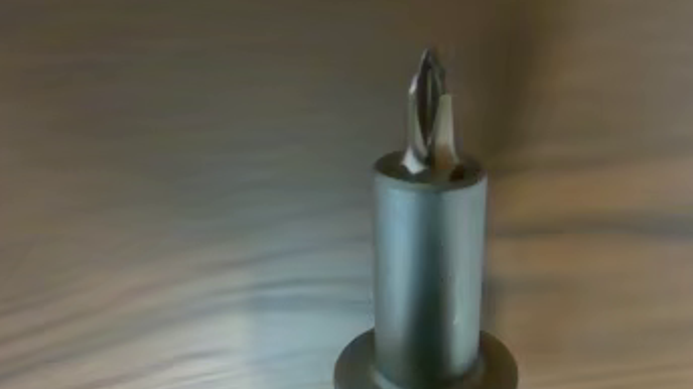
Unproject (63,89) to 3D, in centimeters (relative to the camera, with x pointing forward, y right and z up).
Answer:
(11.5, -4.6, 1.7)

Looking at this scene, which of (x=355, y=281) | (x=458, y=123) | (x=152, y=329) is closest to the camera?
(x=458, y=123)

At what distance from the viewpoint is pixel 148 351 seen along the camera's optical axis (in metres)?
0.147

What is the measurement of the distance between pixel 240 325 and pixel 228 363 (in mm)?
13

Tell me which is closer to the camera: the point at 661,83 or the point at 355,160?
the point at 661,83

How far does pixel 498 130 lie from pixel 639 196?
21 millimetres

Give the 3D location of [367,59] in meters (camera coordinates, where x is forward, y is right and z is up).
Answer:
(0.090, 0.003, 0.018)

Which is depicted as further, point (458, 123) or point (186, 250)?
point (186, 250)

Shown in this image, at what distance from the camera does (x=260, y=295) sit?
0.124 meters

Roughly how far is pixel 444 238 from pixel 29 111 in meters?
0.087

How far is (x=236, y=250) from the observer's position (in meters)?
0.120

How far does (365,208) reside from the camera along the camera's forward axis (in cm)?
10.4

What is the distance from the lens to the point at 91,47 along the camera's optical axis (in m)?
0.108

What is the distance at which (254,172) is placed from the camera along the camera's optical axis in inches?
4.28

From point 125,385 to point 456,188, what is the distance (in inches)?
4.77

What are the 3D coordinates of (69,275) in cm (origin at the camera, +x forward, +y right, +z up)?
(14.2, -5.7, -1.7)

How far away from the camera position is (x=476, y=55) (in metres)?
0.084

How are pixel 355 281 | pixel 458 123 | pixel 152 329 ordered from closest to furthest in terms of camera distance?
pixel 458 123 → pixel 355 281 → pixel 152 329

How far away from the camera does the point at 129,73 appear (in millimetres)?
108

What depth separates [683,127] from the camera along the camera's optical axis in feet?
0.256

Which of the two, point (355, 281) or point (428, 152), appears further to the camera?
point (355, 281)

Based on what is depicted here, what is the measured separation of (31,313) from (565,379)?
0.388 ft

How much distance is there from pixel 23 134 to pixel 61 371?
0.068 meters
